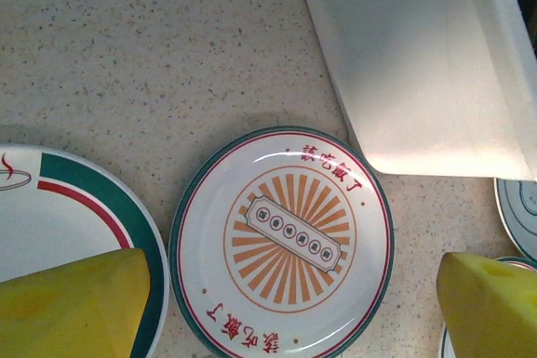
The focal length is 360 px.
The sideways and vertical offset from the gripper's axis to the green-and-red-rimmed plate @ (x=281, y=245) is 0.8 centimeters to the left and 12.8 centimeters down.
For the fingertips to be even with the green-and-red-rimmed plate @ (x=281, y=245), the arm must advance 14.4 centimeters.
